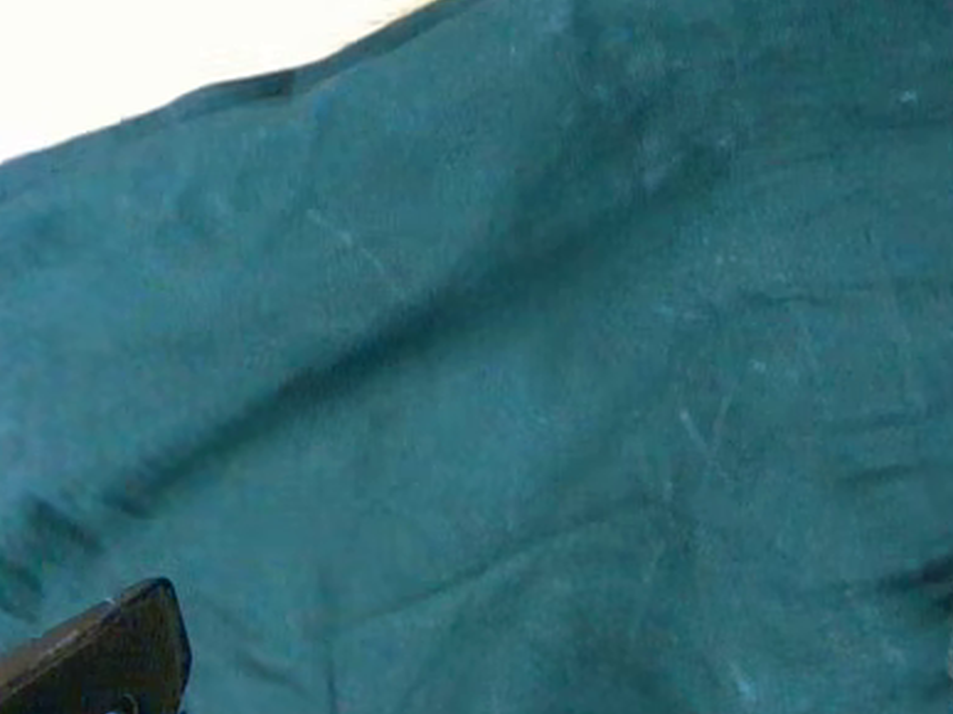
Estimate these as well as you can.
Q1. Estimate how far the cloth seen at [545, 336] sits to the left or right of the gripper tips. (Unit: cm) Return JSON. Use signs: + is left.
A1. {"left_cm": 1.2}

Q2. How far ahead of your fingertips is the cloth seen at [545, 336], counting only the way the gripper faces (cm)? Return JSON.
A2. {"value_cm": 12.7}

